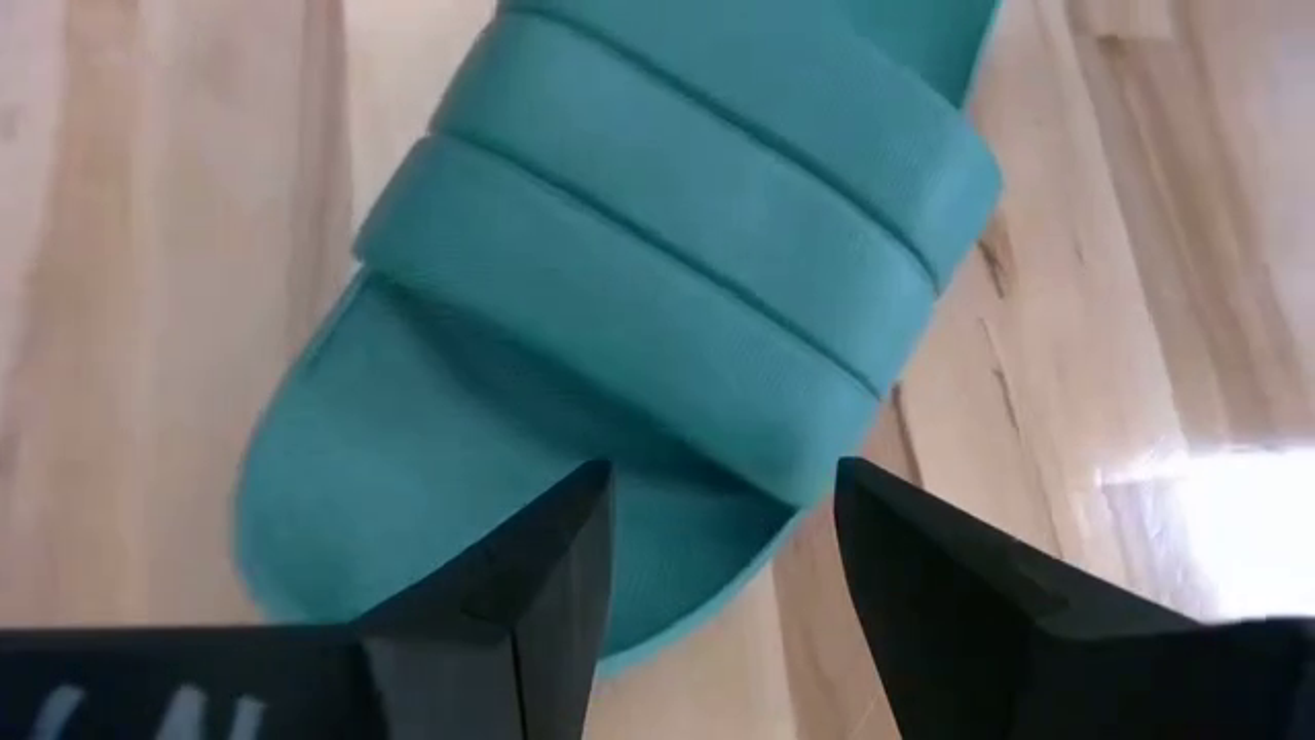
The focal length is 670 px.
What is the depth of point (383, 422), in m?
0.14
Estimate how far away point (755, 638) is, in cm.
15.5
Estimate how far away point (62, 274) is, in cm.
13.8
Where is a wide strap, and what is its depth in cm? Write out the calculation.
Location: (679, 268)
Endpoints: (463, 67), (923, 326)
Size in pixels = sqrt((923 - 463)**2 + (326 - 67)**2) = 528 px
True size ~ 9.9 cm
Depth = focal length * true size / size in pixels = 670 * 9.9 / 528 = 12.6 cm
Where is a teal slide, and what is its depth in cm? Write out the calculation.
Location: (658, 309)
Endpoints: (397, 174), (861, 438)
Size in pixels = sqrt((861 - 397)**2 + (438 - 174)**2) = 534 px
True size ~ 9.9 cm
Depth = focal length * true size / size in pixels = 670 * 9.9 / 534 = 12.4 cm
